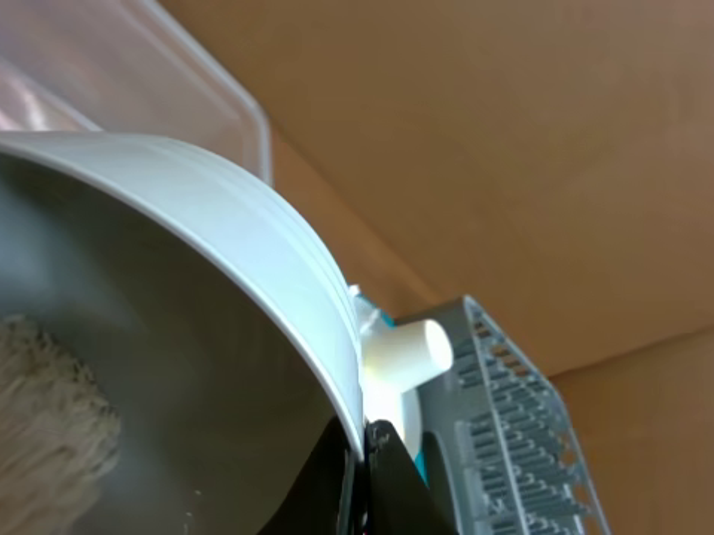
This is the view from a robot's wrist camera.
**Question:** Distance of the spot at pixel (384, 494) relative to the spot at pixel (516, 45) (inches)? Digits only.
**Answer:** 22.9

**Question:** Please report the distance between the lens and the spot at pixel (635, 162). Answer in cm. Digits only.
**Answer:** 68.8

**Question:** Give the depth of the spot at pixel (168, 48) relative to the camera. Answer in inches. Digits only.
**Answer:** 12.1

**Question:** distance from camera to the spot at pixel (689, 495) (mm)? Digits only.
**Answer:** 985

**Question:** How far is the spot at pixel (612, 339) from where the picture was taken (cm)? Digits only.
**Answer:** 109.2

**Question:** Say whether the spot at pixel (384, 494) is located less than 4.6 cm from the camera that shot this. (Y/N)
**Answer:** N

